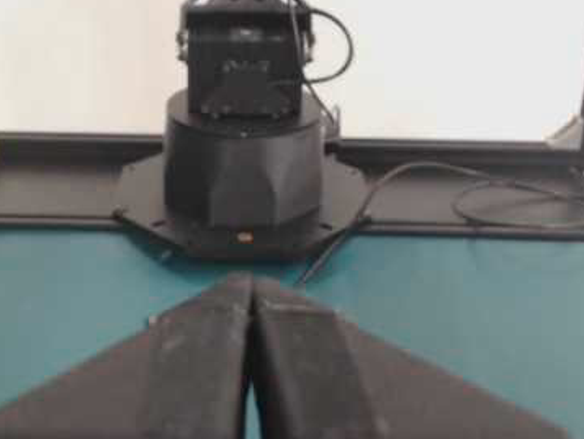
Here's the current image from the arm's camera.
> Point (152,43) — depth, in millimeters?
In this image, the depth of point (152,43) is roughly 1196 mm.
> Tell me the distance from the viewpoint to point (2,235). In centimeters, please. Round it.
The range from the camera to point (2,235) is 75 cm.
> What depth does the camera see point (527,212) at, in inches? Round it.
The camera sees point (527,212) at a depth of 32 in.
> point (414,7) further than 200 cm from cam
no
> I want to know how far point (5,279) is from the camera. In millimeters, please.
Point (5,279) is at a depth of 701 mm.
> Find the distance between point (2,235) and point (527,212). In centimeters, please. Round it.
Taking depth into account, point (2,235) and point (527,212) are 40 cm apart.
